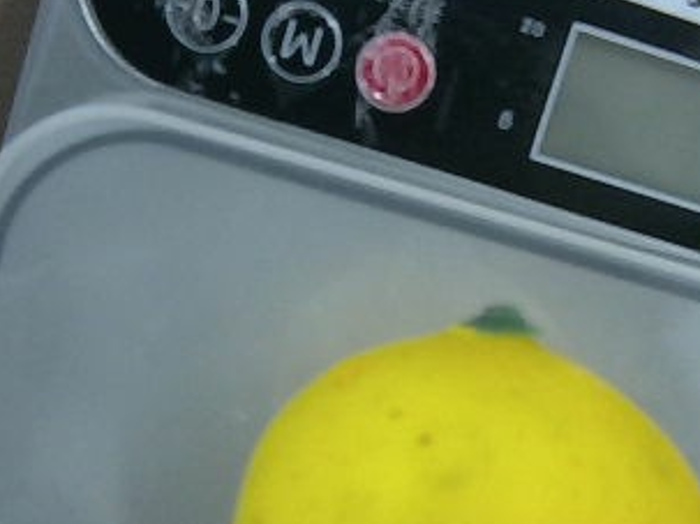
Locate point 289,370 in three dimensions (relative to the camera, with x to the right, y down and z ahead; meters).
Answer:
(-0.009, 0.016, 0.159)

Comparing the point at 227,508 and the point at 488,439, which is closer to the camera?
the point at 488,439

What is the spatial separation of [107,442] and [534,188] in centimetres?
7.5

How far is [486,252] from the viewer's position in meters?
0.15

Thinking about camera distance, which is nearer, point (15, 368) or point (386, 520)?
point (386, 520)

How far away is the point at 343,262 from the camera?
0.510ft

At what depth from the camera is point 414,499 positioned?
133 mm

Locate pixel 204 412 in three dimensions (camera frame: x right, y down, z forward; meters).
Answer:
(-0.021, 0.022, 0.160)

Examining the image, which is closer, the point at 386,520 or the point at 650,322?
the point at 386,520

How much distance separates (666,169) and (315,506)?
76 mm

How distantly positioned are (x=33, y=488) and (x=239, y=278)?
0.145ft

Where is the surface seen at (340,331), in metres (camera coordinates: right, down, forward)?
(-0.001, 0.010, 0.158)

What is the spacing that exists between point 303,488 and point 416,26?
0.07m

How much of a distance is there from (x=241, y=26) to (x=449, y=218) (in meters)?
0.04

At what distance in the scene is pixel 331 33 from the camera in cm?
16.2

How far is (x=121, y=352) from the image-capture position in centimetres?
15.8

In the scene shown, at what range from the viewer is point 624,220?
6.61 inches

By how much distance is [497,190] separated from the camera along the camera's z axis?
16.7cm

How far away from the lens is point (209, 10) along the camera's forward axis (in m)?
0.16

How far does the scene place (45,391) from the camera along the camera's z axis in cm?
15.9
